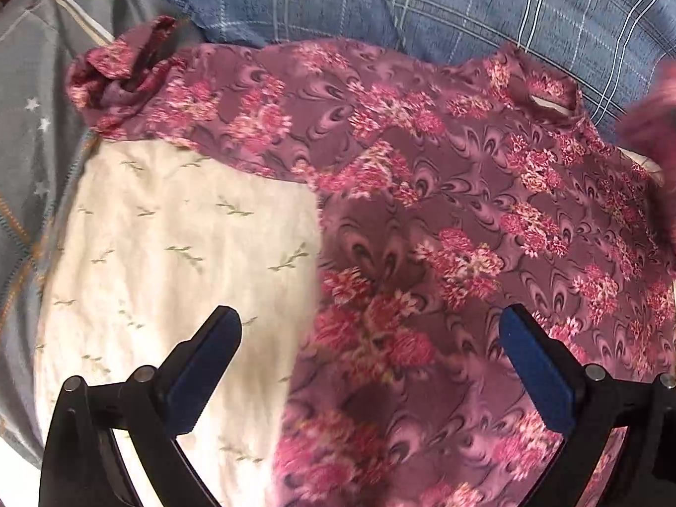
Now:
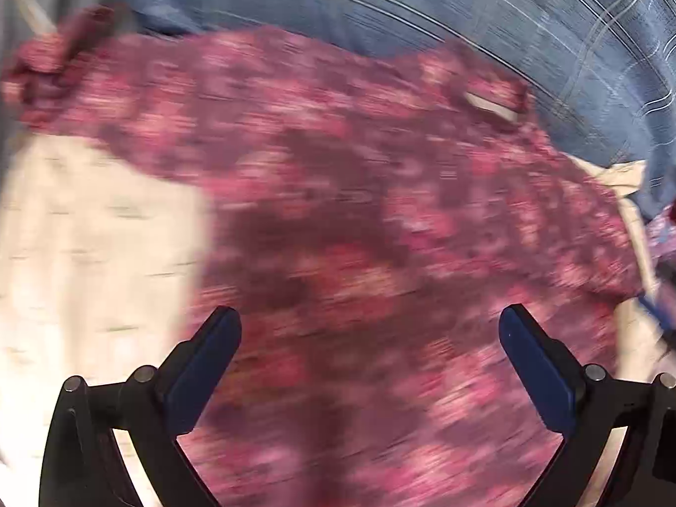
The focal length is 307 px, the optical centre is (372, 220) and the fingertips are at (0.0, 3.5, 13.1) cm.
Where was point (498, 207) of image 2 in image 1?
[567, 195]
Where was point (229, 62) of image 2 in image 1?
[319, 68]
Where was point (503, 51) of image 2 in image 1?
[552, 53]
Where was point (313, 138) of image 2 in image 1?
[412, 135]
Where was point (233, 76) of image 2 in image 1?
[327, 80]
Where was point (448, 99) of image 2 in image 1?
[511, 100]
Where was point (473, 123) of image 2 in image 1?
[536, 120]
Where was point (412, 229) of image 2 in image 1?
[501, 215]
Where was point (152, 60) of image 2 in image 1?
[242, 66]
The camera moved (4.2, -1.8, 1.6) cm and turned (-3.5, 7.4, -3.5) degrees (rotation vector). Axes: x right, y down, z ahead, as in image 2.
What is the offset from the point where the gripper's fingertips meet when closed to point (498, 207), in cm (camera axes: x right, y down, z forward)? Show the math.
Same point in image 1: (567, 195)
Lens distortion: too large to triangulate
Depth: about 25.0 cm
Right of the camera: about 10.9 cm
Down from the camera: about -1.1 cm
From the fingertips = (right, down, depth) - fingertips = (10.9, -1.1, 25.0) - (0.0, 3.5, 13.1) = (10.9, -4.6, 11.9) cm
Would closing now pinch that exact spot? no
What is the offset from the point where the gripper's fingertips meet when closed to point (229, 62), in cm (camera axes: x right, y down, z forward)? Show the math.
Same point in image 1: (319, 68)
Lens distortion: too large to triangulate
Depth: about 19.0 cm
Right of the camera: about -10.8 cm
Down from the camera: about -11.8 cm
From the fingertips = (right, down, depth) - fingertips = (-10.8, -11.8, 19.0) - (0.0, 3.5, 13.1) = (-10.8, -15.3, 5.9) cm
Would closing now pinch that exact spot? no
